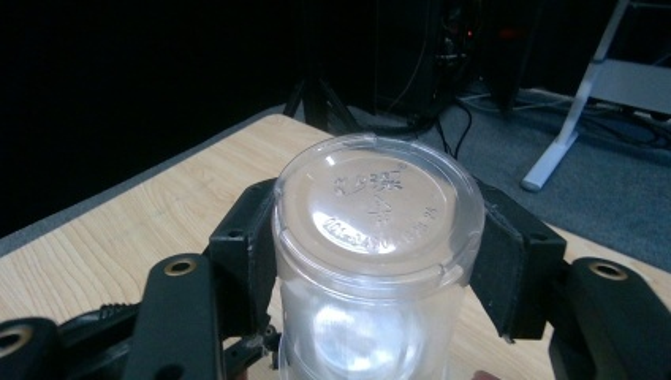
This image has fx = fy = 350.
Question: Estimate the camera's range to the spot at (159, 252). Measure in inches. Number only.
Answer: 15.5

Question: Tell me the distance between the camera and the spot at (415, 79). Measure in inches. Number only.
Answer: 58.4

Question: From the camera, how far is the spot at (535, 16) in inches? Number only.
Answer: 50.3

